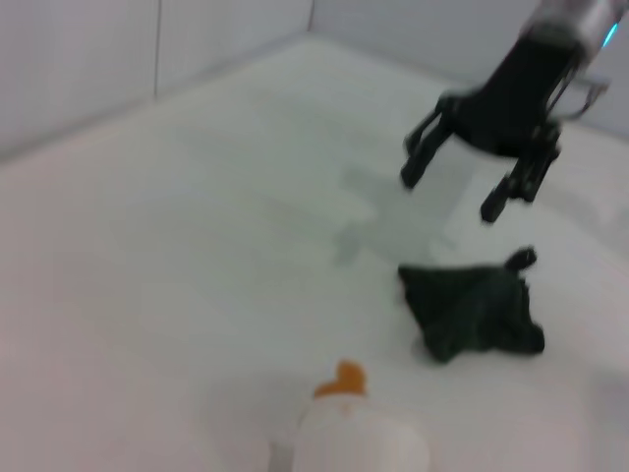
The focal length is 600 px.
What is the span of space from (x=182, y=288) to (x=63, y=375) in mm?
106

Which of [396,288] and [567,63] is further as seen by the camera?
[396,288]

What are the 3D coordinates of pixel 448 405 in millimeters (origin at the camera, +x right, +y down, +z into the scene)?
(94, 112, 402)

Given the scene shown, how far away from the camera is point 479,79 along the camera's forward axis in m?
0.883

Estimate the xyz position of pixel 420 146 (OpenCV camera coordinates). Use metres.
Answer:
(0.083, -0.069, 0.444)

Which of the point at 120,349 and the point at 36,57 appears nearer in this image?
the point at 120,349

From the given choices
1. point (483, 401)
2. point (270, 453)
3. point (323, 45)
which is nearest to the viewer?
point (270, 453)

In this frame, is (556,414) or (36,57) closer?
(556,414)

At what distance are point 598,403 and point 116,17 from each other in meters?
0.518

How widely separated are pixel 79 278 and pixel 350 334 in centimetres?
19.8

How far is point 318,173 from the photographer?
0.622m

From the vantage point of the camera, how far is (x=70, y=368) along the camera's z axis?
14.35 inches

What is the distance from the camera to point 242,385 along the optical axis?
380mm

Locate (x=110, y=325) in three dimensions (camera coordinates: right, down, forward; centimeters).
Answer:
(-13.0, 5.8, 39.8)

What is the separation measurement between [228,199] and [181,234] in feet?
0.240

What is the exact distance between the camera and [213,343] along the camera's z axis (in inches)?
15.87

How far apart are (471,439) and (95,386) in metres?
0.234

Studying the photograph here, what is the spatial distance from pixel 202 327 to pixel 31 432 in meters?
0.123

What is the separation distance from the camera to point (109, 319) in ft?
1.321

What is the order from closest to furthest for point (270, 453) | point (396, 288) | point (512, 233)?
point (270, 453) → point (396, 288) → point (512, 233)

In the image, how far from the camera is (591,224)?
651 millimetres

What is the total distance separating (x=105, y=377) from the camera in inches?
14.34

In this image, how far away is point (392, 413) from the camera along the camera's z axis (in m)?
0.387
